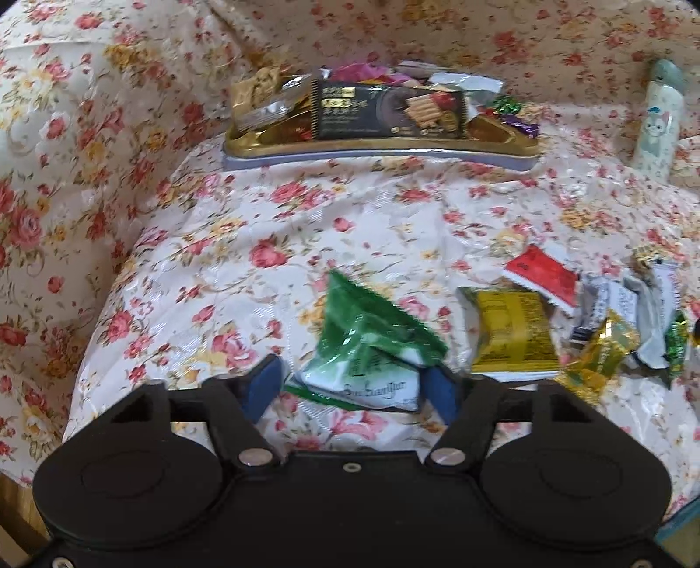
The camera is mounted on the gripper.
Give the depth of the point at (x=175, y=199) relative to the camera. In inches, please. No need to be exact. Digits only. 10
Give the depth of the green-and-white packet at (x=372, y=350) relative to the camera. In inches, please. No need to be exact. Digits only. 5
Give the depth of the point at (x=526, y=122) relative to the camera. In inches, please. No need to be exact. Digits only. 10
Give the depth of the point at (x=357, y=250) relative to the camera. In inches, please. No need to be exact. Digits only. 8
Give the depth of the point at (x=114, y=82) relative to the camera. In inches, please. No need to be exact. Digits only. 6
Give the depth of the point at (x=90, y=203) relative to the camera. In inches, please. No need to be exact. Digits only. 7
